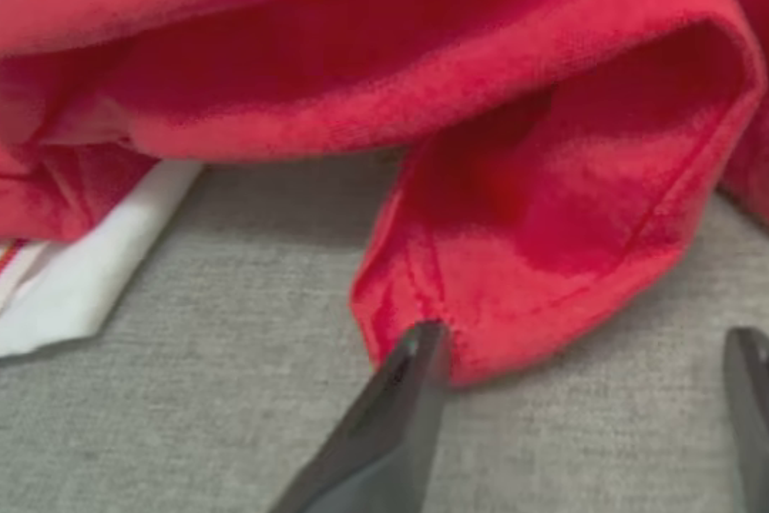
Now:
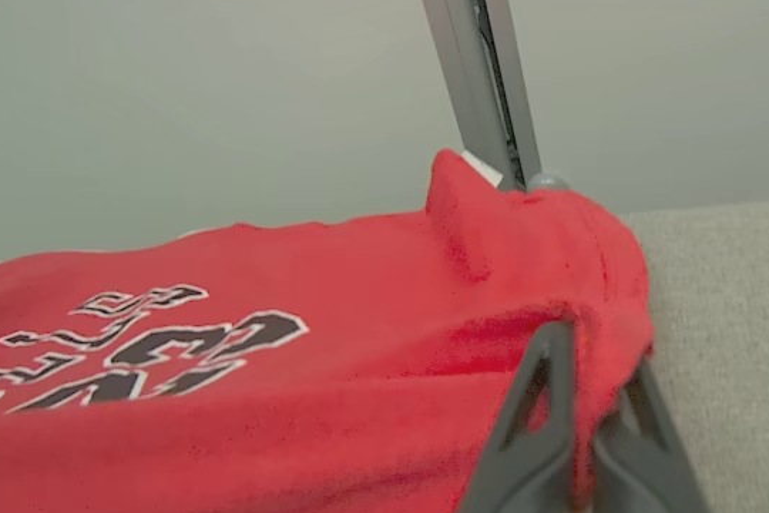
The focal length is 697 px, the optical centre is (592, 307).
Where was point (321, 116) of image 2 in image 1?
out of view
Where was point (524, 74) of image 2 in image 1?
out of view
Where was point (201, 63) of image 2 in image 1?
out of view
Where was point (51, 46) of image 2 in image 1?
out of view
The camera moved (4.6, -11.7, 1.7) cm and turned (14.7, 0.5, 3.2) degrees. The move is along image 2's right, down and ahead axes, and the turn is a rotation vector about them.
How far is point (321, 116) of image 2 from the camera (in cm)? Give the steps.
In image 1: out of view, so can't triangulate
Depth ≈ 60.7 cm
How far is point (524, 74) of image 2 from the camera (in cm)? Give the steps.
In image 1: out of view, so can't triangulate
Depth ≈ 58.2 cm
